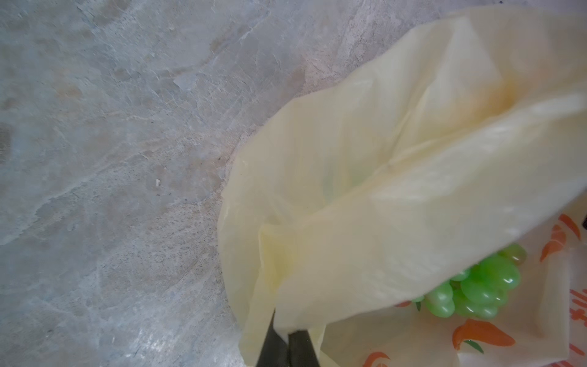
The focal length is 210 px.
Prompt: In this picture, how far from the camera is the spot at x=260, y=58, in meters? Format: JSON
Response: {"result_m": 0.180}

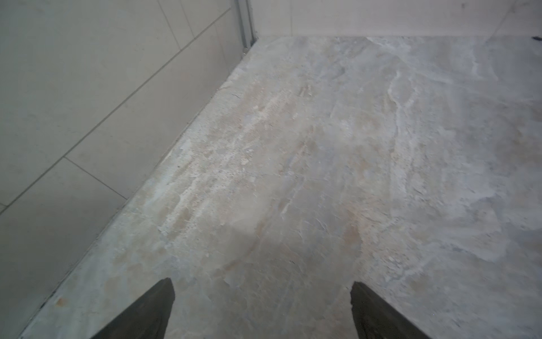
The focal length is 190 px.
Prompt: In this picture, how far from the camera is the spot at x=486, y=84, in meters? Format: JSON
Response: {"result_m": 0.204}

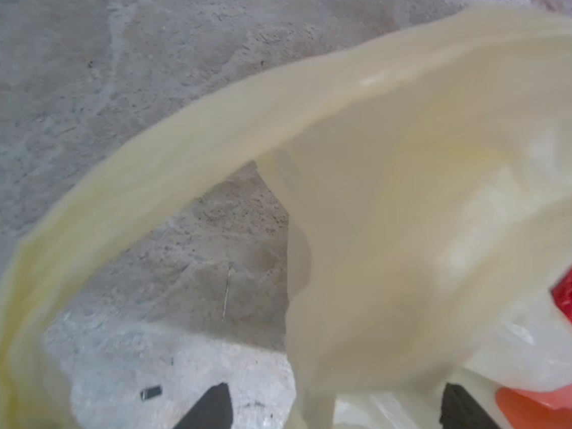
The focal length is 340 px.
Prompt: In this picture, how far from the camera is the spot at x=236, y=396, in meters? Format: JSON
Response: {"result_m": 0.171}

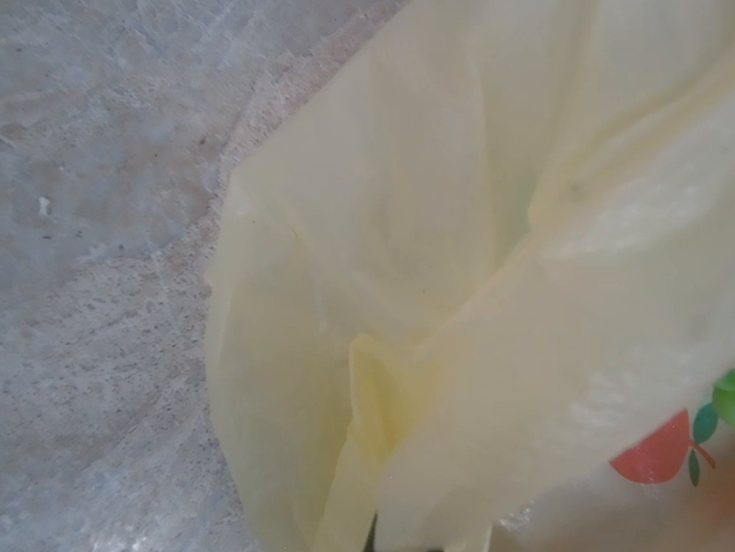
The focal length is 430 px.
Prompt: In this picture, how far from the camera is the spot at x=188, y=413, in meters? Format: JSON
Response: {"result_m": 0.128}

